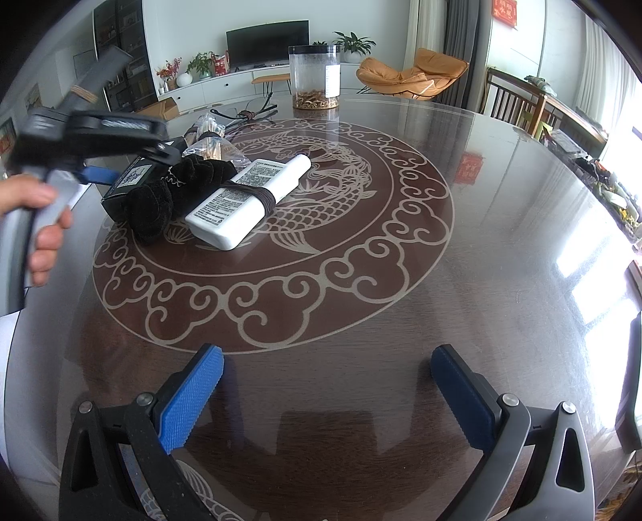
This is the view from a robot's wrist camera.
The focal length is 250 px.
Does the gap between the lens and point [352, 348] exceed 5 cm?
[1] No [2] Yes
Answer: [2] Yes
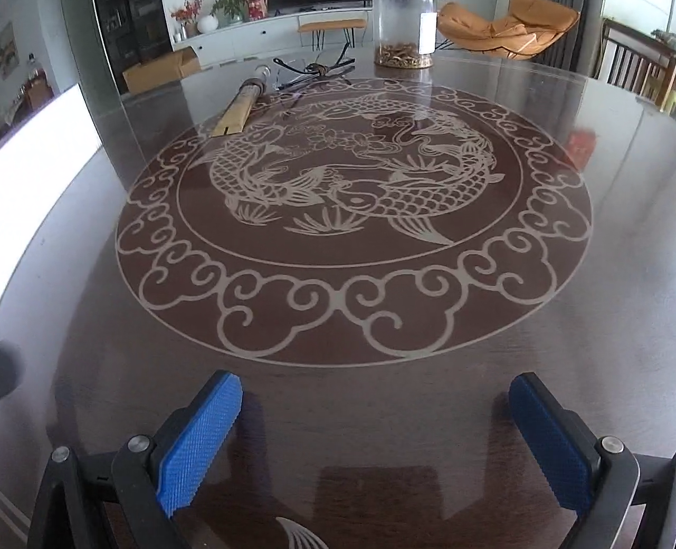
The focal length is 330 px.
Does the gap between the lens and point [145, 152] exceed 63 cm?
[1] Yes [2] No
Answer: [2] No
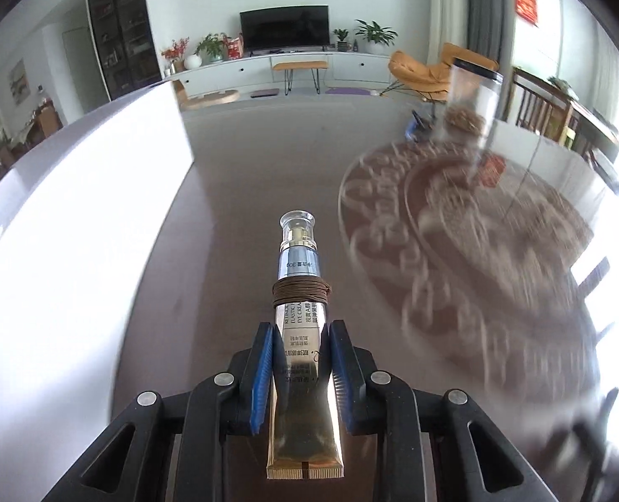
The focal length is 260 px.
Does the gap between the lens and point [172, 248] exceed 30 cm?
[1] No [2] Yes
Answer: [1] No
